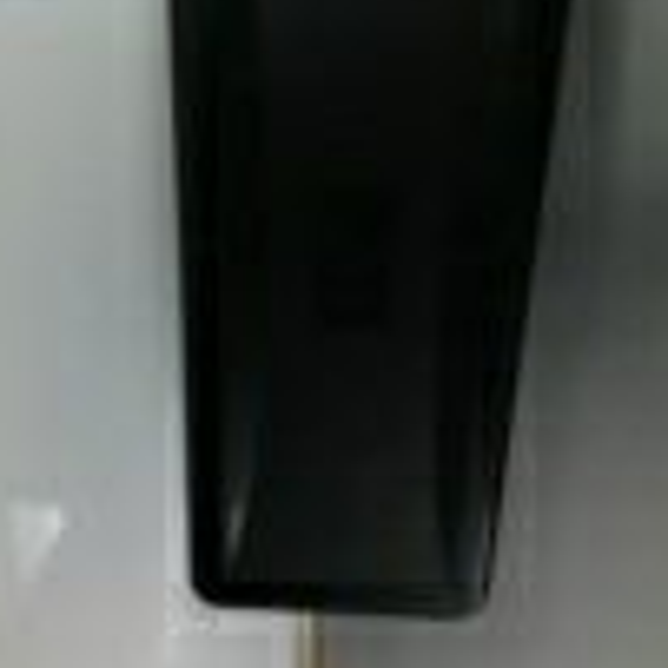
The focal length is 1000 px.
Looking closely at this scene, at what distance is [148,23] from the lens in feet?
0.577

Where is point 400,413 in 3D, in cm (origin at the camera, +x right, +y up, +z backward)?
(1.0, -1.2, -14.8)

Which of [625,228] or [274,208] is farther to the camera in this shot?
[625,228]

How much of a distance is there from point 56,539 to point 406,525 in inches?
3.29

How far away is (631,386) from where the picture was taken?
0.648 ft

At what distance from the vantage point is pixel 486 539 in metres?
0.155

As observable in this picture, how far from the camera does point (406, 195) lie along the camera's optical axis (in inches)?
5.25

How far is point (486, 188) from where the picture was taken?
0.132 metres

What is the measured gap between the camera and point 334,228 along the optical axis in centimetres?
13.6

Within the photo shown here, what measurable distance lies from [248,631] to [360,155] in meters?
0.117

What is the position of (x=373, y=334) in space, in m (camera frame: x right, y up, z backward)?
(0.006, 0.000, -0.142)

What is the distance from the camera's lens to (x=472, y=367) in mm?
144

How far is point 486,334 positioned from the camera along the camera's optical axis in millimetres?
141

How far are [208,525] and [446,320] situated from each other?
2.00 inches

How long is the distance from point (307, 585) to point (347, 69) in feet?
0.265

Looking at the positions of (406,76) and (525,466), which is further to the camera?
(525,466)

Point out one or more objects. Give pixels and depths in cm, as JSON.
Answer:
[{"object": "eraser", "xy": [360, 281], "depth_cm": 13.9}]

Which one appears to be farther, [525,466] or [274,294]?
[525,466]
